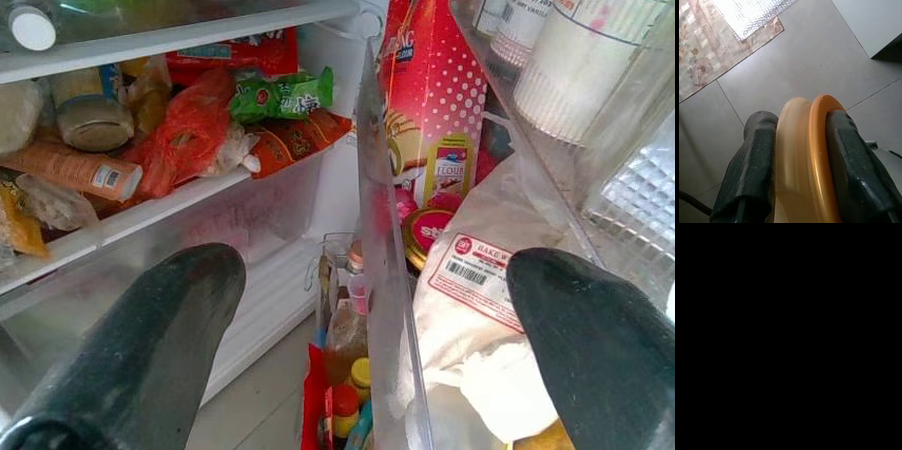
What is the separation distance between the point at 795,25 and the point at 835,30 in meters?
0.139

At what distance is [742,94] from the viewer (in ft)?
2.325

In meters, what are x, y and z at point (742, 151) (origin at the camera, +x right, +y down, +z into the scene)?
(-0.017, 0.014, 0.065)

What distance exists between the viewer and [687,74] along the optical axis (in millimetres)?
741

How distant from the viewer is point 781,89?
2.237ft

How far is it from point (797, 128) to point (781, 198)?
3.0cm

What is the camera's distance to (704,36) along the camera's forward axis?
0.713 meters

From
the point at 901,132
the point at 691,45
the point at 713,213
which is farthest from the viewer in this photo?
the point at 691,45

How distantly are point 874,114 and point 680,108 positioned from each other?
0.744 m

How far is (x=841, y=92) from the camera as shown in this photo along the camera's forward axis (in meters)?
0.648

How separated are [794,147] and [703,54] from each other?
76.3cm

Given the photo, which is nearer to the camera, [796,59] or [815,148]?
[815,148]

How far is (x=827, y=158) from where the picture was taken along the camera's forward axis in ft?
0.236

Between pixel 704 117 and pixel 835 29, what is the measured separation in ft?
1.946

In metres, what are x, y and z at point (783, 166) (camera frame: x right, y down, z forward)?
(-0.003, 0.022, 0.075)

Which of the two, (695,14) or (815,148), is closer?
(815,148)

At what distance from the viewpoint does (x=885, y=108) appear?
62.6 cm

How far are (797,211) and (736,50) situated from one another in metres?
0.707

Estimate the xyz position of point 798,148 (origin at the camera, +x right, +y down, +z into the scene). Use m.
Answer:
(0.003, 0.016, 0.079)

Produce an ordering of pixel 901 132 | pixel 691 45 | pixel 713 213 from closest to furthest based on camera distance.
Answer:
pixel 713 213 < pixel 901 132 < pixel 691 45

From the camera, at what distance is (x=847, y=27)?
0.629 m

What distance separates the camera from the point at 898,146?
626 millimetres
